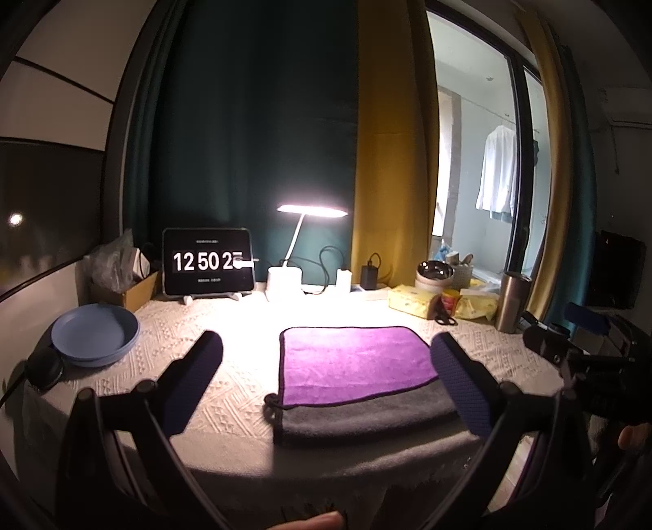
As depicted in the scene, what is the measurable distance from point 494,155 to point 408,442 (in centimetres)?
223.9

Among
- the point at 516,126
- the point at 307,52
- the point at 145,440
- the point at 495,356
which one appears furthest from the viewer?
the point at 516,126

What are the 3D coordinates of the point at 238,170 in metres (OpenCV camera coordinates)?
(-0.237, -0.259, 0.631)

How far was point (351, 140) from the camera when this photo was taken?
64.3 centimetres

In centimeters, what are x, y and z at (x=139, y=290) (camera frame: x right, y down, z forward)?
(-41.9, 6.0, 45.1)

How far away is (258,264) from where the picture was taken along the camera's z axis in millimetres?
725

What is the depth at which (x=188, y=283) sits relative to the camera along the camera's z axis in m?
0.561

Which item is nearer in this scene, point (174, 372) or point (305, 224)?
point (174, 372)

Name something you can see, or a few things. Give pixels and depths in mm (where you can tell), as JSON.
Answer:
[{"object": "tablet clock", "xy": [208, 261], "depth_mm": 602}, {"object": "white patterned tablecloth", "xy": [245, 339], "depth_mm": 448}, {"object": "blue bowl", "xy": [96, 335]}]

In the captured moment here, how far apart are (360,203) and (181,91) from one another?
63.3 cm

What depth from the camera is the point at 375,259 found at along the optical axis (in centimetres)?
75.9

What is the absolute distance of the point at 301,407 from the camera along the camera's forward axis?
28.5cm

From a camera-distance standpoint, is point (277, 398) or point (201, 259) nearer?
point (277, 398)

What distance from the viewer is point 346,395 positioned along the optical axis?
0.327m

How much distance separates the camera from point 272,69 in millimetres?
540

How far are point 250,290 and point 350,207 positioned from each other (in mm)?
366

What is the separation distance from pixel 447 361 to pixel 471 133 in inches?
111.90

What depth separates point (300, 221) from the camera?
0.631 meters
